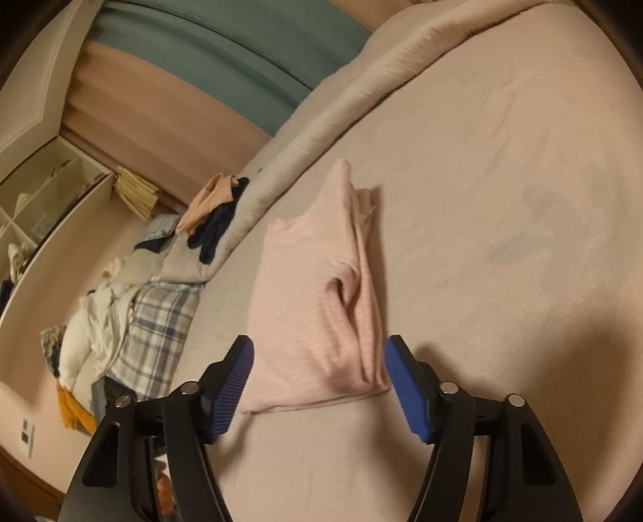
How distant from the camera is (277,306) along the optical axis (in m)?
0.202

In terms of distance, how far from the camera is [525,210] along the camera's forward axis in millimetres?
100

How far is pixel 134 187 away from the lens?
3.384 feet

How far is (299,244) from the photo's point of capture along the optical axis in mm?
228

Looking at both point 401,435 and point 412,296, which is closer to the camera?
point 401,435

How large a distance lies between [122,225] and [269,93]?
1.079 metres

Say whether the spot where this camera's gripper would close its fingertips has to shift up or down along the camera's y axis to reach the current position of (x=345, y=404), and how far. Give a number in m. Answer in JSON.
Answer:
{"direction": "down", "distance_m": 0.043}

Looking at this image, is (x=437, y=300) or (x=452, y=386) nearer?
(x=452, y=386)

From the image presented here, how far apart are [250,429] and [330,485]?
11.6 cm

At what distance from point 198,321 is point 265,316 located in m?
0.507

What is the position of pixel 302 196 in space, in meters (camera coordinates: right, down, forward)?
(-0.026, -0.131, 0.406)

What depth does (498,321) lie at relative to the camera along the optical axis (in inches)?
3.63

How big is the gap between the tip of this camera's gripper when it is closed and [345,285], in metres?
0.036

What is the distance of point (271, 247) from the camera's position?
27.1 centimetres

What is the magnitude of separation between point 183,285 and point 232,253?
0.263 m

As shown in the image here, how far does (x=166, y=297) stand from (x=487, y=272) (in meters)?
0.835

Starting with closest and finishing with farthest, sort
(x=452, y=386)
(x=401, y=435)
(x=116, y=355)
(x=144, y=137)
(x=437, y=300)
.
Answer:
(x=452, y=386) → (x=401, y=435) → (x=437, y=300) → (x=116, y=355) → (x=144, y=137)

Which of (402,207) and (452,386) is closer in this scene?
(452,386)

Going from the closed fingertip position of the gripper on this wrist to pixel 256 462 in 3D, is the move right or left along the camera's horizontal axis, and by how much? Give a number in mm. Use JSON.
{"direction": "left", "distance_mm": 53}

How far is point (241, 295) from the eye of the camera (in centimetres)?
40.5

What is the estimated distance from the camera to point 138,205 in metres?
1.118

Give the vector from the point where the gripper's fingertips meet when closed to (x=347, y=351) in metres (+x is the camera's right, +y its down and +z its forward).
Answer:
(0.015, 0.006, 0.002)

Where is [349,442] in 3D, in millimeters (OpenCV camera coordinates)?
(19, 97, 118)

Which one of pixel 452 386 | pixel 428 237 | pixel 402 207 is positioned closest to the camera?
pixel 452 386

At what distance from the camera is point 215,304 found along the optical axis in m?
0.536

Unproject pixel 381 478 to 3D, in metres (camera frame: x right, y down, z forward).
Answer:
(0.032, 0.103, 0.090)

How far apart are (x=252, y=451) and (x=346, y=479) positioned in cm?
11.4
